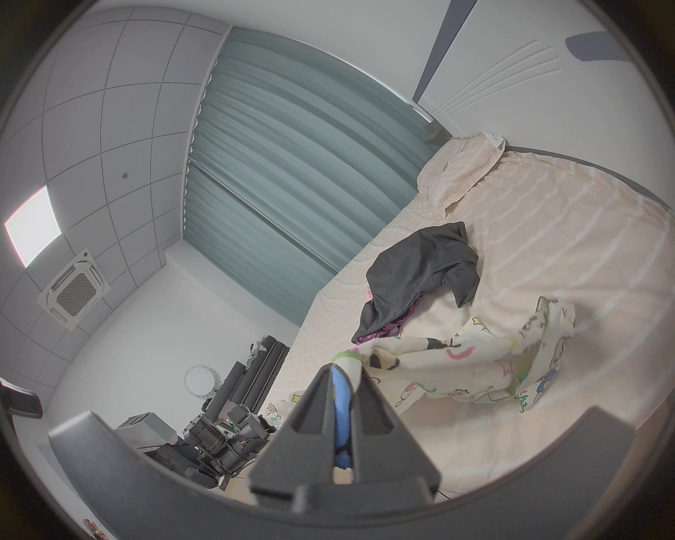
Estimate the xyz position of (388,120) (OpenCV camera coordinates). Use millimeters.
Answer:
(426, -1232, 1203)

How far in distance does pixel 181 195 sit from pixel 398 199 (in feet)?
9.90

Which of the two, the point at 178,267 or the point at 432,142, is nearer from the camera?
the point at 432,142

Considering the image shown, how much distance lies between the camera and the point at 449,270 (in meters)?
0.39

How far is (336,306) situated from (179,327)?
2883mm

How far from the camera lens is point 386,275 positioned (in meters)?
0.59

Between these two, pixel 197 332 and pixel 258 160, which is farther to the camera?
pixel 197 332

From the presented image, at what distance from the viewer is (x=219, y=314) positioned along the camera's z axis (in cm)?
281.5

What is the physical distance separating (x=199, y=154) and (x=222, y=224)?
993mm

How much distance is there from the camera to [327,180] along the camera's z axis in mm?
1587

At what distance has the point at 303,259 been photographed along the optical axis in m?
2.21

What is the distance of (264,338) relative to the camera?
2.82 meters

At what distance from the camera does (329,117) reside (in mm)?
1250

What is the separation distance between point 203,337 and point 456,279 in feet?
11.16

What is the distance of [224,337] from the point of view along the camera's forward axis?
2.66 metres

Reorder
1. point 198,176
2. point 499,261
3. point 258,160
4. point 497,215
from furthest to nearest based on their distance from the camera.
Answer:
1. point 198,176
2. point 258,160
3. point 497,215
4. point 499,261

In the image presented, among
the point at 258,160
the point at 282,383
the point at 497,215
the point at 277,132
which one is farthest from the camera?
the point at 258,160

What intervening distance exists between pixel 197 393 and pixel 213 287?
1710 millimetres

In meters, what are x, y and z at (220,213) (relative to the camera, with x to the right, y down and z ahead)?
(-1.583, -0.768, 2.166)

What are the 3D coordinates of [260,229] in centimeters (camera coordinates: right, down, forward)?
(-93.9, -50.1, 212.6)

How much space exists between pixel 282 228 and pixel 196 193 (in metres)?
1.51

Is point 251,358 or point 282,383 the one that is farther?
point 251,358

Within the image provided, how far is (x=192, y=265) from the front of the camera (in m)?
2.67
